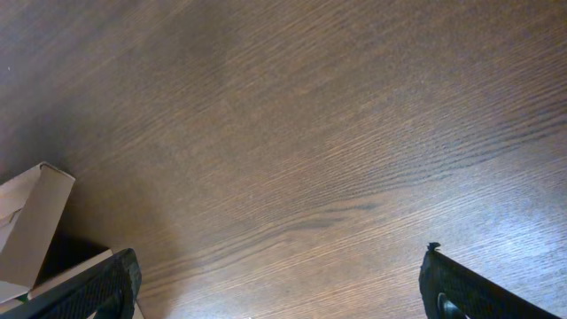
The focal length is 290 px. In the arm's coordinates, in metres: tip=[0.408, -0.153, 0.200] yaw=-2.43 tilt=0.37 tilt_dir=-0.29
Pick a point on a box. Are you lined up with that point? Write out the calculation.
Box: pixel (34, 193)
Going straight down, the gripper lands at: (322, 168)
Offset right in the image: about -0.306 m
Offset up in the image: about -0.032 m
Image right, in the arm's axes = (cos(yaw), sin(yaw)) = (cos(-2.43), sin(-2.43)) = (-0.757, -0.653)
Image up, in the arm's axes = (-sin(yaw), cos(yaw)) = (0.653, -0.757)
Move = offset right * image right + offset up * image up = -0.306 * (-0.757, -0.653) + (-0.032) * (0.653, -0.757) = (0.211, 0.224) m
Goal = tip + move = (0.408, -0.153) + (0.211, 0.224) = (0.619, 0.071) m
Length of the move = sqrt(0.211^2 + 0.224^2) = 0.308 m
Lined up (within 0.02 m)? 0.308 >= 0.02, so no
